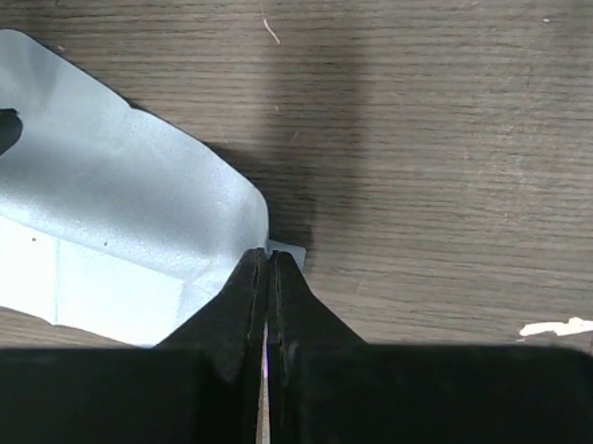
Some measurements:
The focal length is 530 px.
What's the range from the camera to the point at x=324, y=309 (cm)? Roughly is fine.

10 centimeters

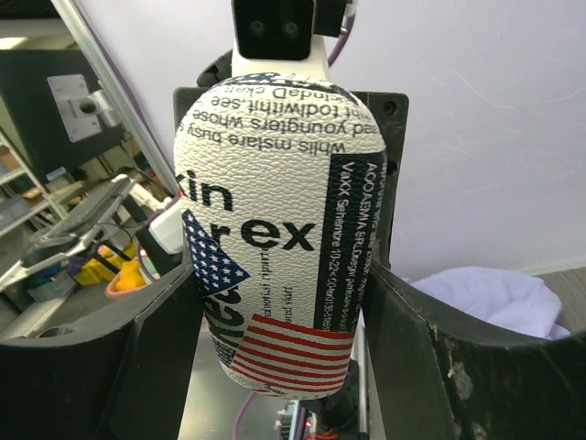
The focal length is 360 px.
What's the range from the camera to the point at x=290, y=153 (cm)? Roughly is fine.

9 centimeters

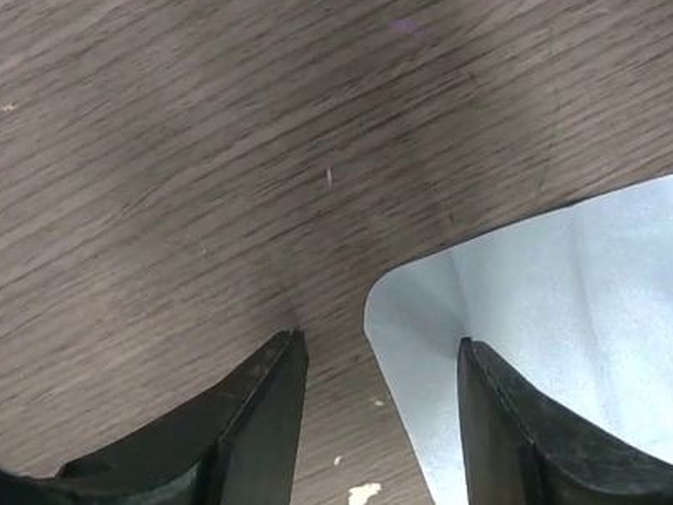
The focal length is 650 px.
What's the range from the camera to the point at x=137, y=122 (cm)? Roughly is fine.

14 centimeters

